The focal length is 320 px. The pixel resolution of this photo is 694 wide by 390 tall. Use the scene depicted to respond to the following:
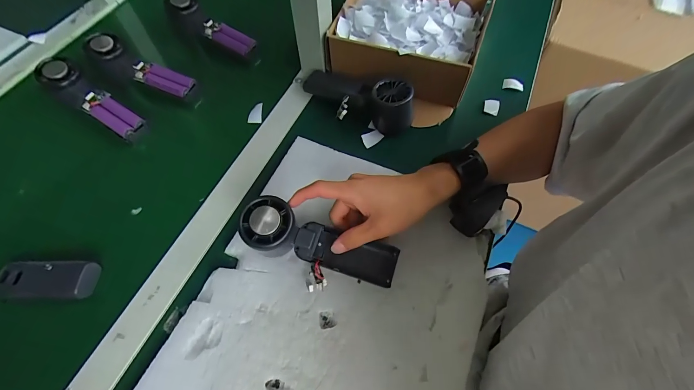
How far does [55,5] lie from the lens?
0.647 metres

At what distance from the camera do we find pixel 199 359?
0.306 m

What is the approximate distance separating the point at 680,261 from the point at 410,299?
208 millimetres

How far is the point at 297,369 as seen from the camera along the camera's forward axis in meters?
0.304

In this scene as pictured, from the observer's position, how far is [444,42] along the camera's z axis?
1.498 feet

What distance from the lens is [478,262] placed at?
0.348 meters

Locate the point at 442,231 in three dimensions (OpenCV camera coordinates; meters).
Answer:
(0.109, 0.042, 0.360)

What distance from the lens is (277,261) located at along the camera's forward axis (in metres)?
0.352

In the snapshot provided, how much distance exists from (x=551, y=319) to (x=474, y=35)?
16.63 inches

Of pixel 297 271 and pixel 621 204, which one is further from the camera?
pixel 297 271

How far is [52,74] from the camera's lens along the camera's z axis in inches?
16.96

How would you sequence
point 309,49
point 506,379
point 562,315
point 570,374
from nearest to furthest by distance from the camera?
point 570,374, point 562,315, point 506,379, point 309,49

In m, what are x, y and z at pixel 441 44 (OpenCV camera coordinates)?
(0.136, -0.216, 0.454)

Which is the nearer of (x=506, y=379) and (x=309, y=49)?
(x=506, y=379)

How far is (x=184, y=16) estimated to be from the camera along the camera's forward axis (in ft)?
1.630

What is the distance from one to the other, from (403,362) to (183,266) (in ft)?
0.844

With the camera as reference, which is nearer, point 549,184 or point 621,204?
point 621,204

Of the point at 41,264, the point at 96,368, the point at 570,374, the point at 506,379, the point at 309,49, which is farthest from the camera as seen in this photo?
the point at 309,49

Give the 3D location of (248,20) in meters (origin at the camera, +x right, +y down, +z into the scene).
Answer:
(-0.220, -0.390, 0.705)

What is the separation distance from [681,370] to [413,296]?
7.97 inches

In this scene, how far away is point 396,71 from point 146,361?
0.434 m

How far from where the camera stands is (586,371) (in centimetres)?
20.0

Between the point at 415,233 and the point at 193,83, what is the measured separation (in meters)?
0.387
